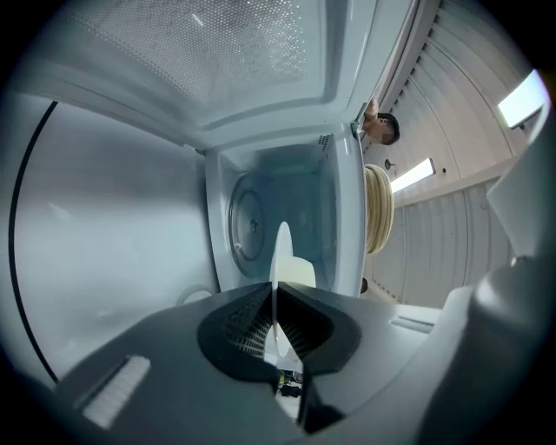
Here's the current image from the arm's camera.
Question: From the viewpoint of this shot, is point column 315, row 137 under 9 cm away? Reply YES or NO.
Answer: NO

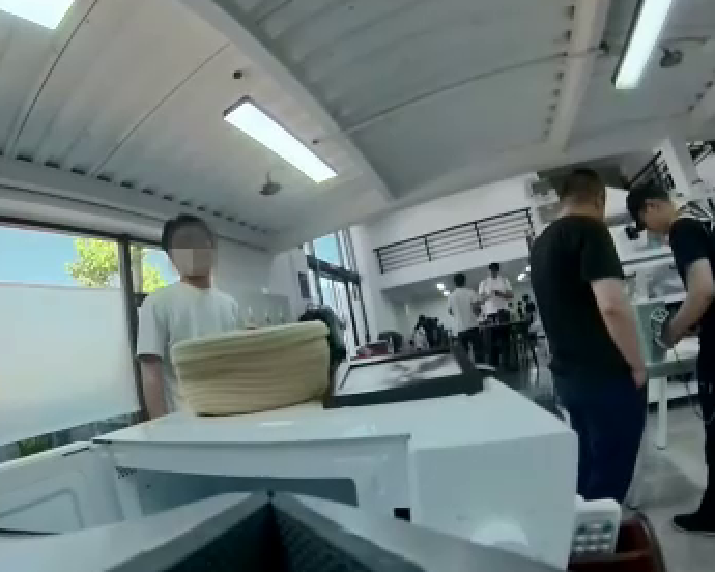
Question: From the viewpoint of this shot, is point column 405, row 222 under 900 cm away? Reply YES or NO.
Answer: YES

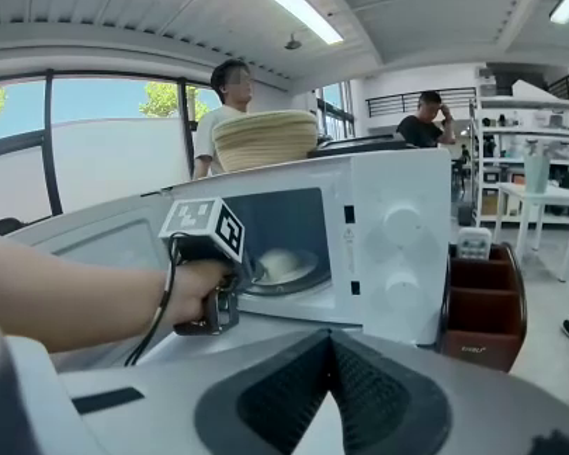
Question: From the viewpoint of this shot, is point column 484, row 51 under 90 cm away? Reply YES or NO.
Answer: NO

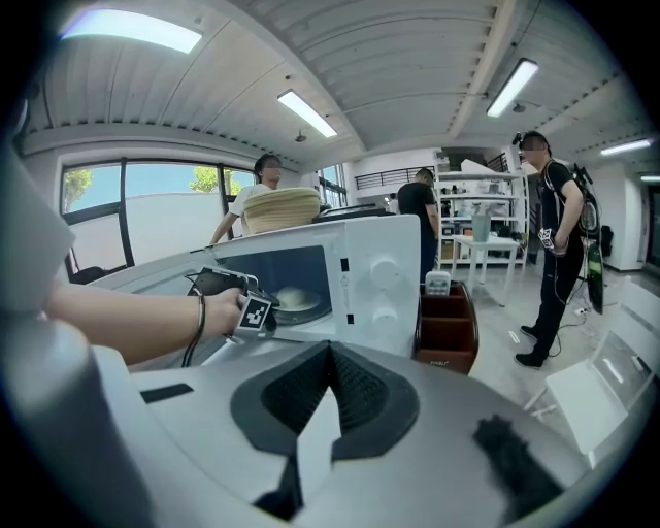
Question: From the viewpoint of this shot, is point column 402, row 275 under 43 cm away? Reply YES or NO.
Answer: YES

